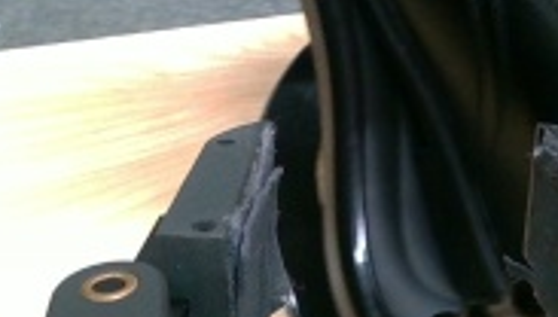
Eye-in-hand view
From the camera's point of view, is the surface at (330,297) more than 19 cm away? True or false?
true
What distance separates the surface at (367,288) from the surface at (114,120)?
around 20.9 cm
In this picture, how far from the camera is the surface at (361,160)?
around 25.9 cm
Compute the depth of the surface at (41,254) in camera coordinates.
around 36.1 cm
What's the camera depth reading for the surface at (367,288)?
around 25.9 cm
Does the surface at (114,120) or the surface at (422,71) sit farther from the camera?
the surface at (114,120)
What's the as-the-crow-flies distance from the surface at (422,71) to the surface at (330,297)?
around 16.9 cm
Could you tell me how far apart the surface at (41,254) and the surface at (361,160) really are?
around 19.4 cm
